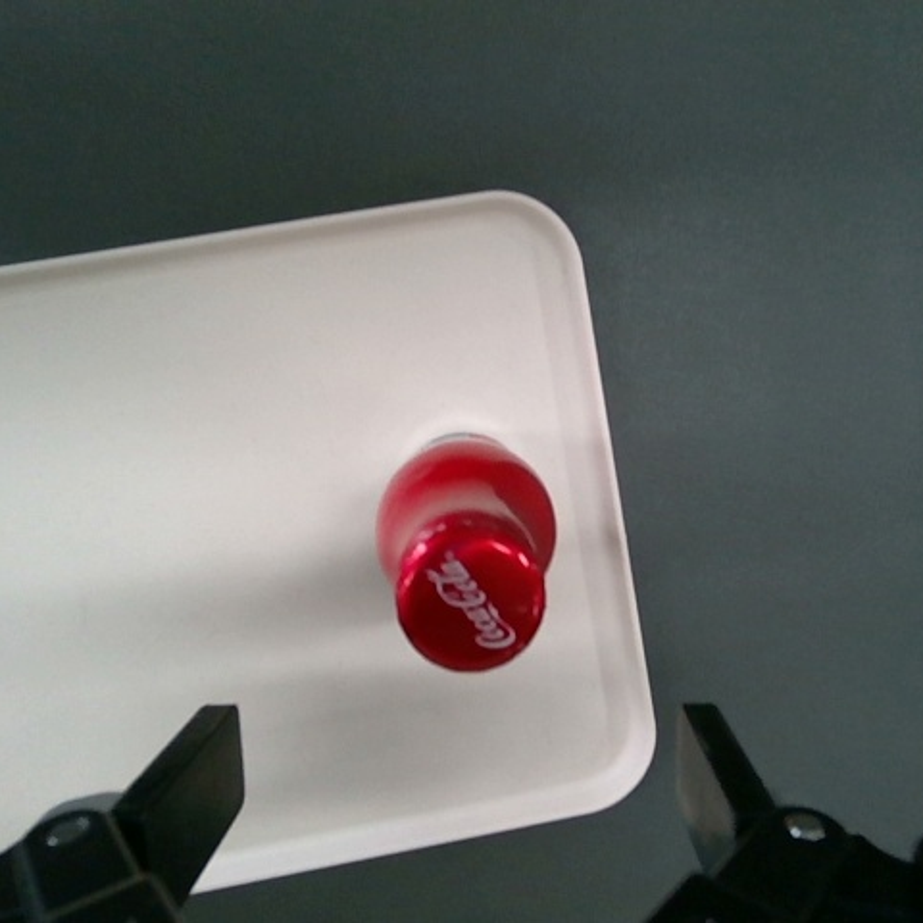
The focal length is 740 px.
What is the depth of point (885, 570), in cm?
33.5
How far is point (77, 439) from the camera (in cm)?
30.1
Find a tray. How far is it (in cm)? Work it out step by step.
Pixel: (106, 541)
Opposite edges: (182, 241), (279, 876)
Apparent size = √((279 − 182)² + (876 − 241)²) = 642 px
Real size ≈ 27.1 cm
Depth = focal length × real size / apparent size = 740 × 27.1 / 642 = 31.2 cm
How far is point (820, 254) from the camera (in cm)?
32.5
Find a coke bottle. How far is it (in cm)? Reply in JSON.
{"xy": [464, 554], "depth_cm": 17.2}
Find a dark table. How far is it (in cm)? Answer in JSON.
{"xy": [798, 289], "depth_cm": 32.5}
